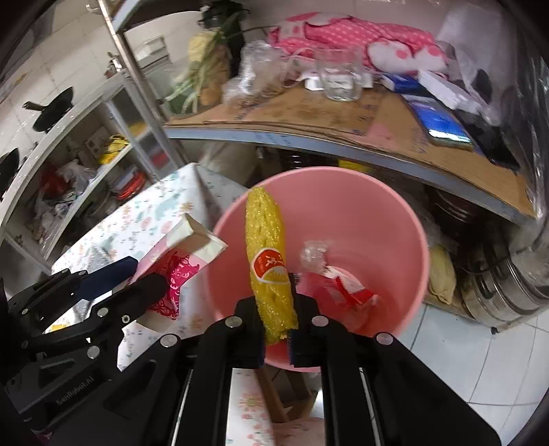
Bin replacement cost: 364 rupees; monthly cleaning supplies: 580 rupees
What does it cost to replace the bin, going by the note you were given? Replacing the bin costs 364 rupees.
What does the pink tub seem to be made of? Smooth plastic
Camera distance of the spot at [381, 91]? about 29.9 cm
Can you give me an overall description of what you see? A round pink tub with a few crumpled wrappers in it sits below a cluttered wooden shelf, with black gripper parts and a yellow wrapper in front of it. A patterned cloth is to the left, shelves with assorted items are behind it, and shiny metal cookware is stacked on the right.
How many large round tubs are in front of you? There is one large round tub.
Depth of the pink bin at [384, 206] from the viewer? about 21.6 cm
